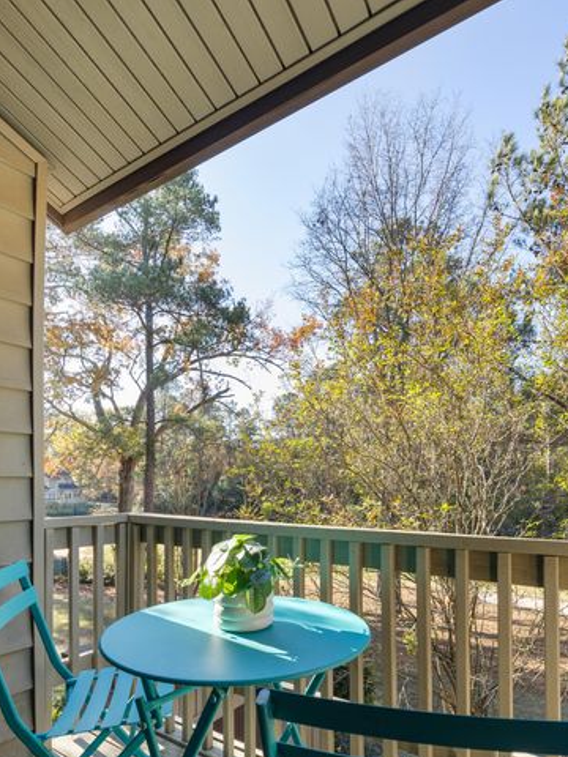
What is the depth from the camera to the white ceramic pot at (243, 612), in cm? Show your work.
Opposite edges: (213, 615), (274, 613)
True size parallel to the image plane ≈ 18.3 cm
Size in the image = √((274 - 213)² + (615 - 613)²) = 61 px
Focal length ≈ 550 px
Depth = focal length · true size / size in the image = 550 · 18.3 / 61 = 165.0 cm
